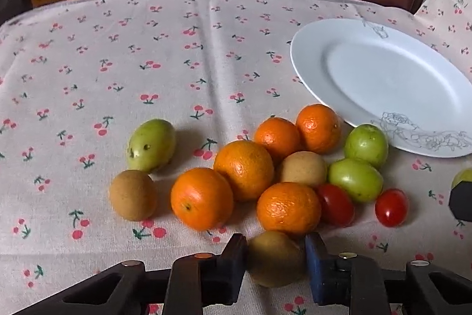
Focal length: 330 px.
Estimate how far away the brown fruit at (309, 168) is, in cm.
19.4
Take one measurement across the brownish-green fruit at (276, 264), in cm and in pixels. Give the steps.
True span ≈ 2.7 cm
Edges: (276, 231), (276, 287)
Span in pixels = 287 - 231 = 56 px
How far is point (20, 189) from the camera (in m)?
0.159
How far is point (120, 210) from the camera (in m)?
0.157
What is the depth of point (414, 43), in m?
0.348
